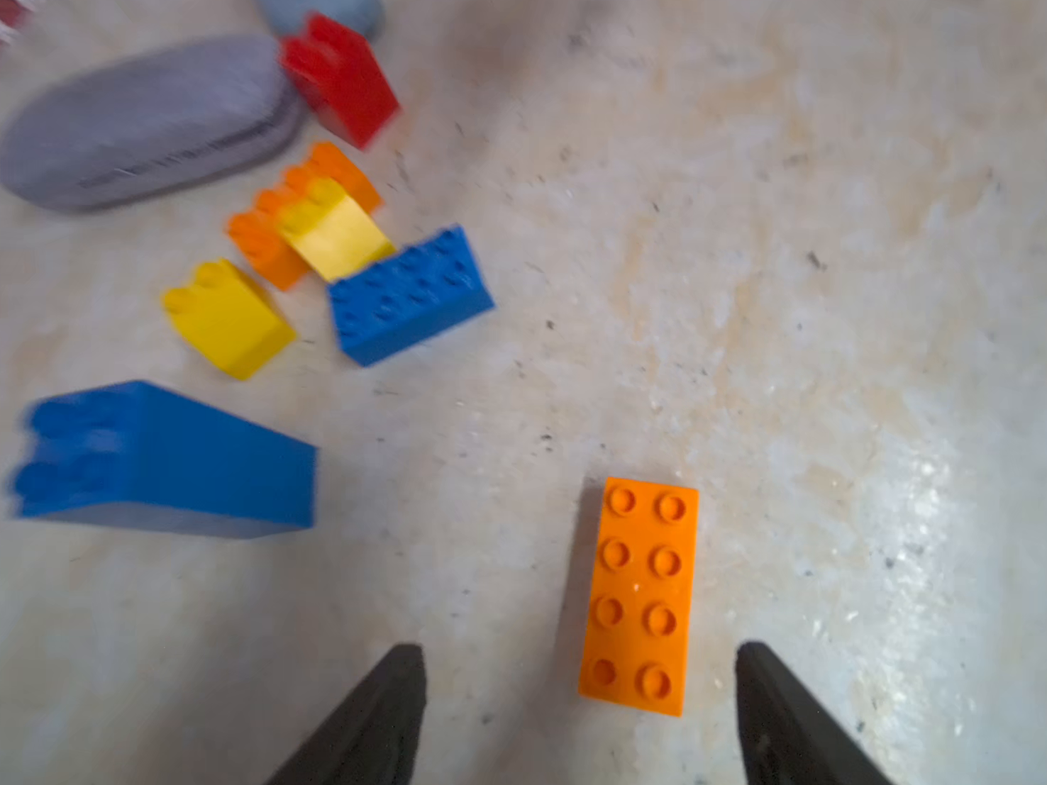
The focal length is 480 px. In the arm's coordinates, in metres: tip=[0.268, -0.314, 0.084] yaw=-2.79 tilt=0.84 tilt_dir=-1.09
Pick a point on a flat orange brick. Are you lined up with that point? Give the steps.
Flat orange brick: pixel (639, 597)
Going straight down, the gripper lands at: (601, 640)
Offset right in the picture ≈ 0.012 m
Offset up in the picture ≈ 0.012 m
Picture right, in the arm's axes = (cos(yaw), sin(yaw)) = (cos(-2.79), sin(-2.79)) = (-0.939, -0.344)
Picture up, in the arm's axes = (-sin(yaw), cos(yaw)) = (0.344, -0.939)
Move = offset right × picture right + offset up × picture up = 0.012 × (-0.939, -0.344) + 0.012 × (0.344, -0.939) = (-0.007, -0.015) m
Target = tip + move = (0.268, -0.314) + (-0.007, -0.015) = (0.261, -0.329) m
Distance to move = √((-0.007)² + (-0.015)²) = 0.017 m
Lined up (within 0.02 m)? 0.017 < 0.02, so yes
